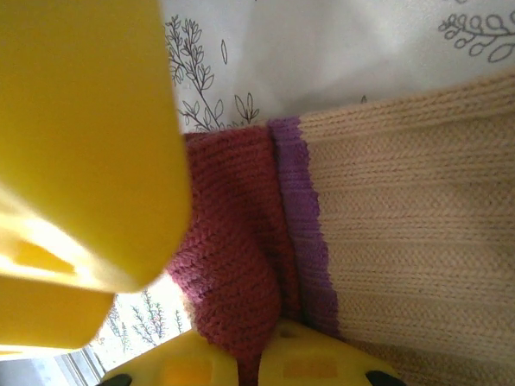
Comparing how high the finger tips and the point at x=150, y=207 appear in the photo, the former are lower.
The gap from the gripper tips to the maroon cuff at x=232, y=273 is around 0.030 meters.
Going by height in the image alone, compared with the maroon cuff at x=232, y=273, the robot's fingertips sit lower.
